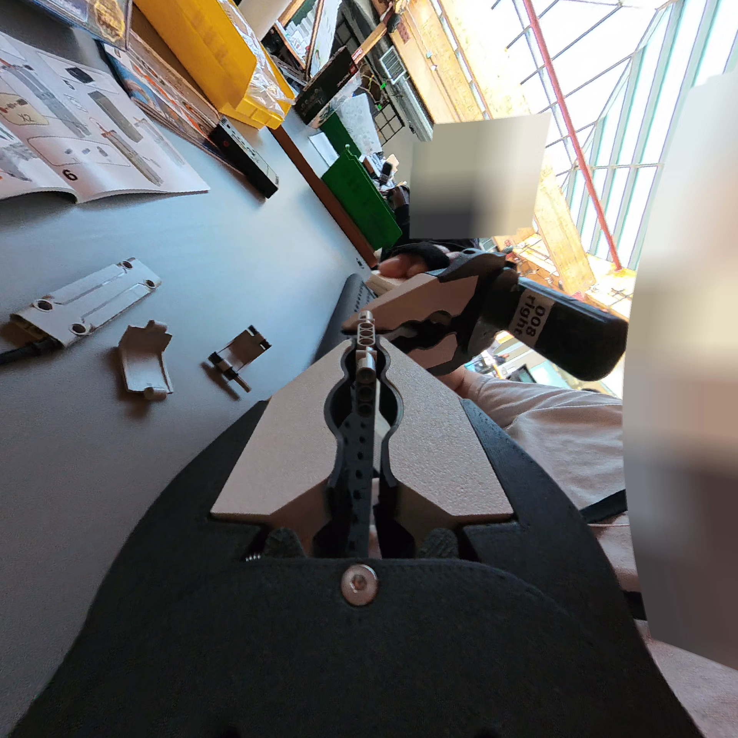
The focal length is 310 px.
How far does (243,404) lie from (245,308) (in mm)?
110

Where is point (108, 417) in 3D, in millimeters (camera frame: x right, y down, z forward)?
(-132, 25, 157)

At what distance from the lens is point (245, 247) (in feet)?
1.180

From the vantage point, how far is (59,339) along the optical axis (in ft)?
0.489

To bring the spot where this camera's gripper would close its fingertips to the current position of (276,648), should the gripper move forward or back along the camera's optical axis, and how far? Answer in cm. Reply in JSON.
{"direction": "back", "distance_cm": 10.9}

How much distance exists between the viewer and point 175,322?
22.2 centimetres

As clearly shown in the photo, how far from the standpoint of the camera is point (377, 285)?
204 millimetres

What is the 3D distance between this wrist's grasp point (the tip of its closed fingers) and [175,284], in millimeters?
181

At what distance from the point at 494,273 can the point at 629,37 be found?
25.075 feet

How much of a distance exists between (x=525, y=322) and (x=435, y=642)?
246 millimetres

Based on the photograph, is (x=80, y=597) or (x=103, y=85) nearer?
(x=80, y=597)

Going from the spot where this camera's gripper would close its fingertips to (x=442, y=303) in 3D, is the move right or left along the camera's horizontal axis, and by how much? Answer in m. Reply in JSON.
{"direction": "right", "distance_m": 0.046}

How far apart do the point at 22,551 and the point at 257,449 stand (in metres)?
0.112

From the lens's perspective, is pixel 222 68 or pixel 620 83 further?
pixel 620 83

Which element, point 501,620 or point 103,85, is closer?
point 501,620

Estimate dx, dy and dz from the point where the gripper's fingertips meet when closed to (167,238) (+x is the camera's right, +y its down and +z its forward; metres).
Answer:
(-0.168, -0.095, 0.106)

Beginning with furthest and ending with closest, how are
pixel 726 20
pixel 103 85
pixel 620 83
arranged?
pixel 620 83 → pixel 726 20 → pixel 103 85

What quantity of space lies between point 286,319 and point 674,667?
0.399m

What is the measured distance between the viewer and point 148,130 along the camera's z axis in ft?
1.033

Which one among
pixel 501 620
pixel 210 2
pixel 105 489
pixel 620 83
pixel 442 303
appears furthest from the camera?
pixel 620 83

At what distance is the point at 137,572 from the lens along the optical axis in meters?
0.056

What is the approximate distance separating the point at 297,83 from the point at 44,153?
1623 mm

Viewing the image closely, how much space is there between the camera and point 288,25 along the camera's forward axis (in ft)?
13.261

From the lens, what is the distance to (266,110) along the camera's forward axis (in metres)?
0.584

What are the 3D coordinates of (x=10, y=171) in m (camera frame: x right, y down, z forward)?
(-0.188, -0.103, 0.162)

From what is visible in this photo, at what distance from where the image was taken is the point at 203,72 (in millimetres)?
489

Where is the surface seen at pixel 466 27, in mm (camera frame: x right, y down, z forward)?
(1480, -5202, 4721)
